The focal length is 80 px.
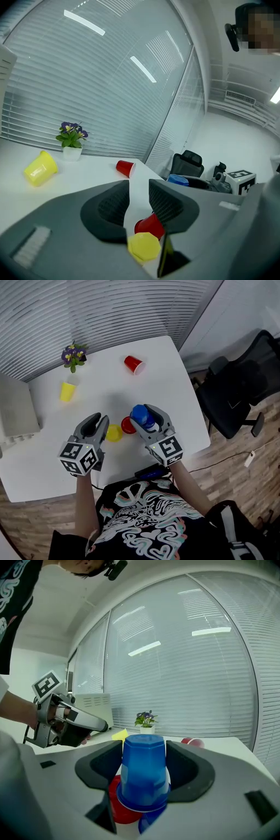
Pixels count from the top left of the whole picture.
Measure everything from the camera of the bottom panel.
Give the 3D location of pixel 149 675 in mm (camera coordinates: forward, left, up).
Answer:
(516, -57, 156)

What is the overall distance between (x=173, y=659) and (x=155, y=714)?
34.4 cm

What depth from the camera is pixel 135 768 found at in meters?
0.070

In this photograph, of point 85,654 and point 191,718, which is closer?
point 191,718

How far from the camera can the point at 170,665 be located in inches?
17.24

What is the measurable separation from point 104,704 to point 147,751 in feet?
1.748

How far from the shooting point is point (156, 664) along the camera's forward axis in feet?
1.603

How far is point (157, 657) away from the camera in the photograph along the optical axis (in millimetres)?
484

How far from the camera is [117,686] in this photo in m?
0.668

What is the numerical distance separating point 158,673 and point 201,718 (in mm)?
348

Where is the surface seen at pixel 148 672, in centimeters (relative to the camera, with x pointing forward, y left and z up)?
(51.8, -5.4, 17.5)

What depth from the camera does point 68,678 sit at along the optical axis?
1.969m

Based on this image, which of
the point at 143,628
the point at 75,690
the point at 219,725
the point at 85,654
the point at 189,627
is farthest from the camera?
the point at 75,690

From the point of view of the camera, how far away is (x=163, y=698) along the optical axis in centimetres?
46.6

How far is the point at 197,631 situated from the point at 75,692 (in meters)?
1.782

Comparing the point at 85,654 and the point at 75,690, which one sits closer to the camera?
the point at 85,654

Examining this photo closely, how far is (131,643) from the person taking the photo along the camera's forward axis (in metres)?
0.596
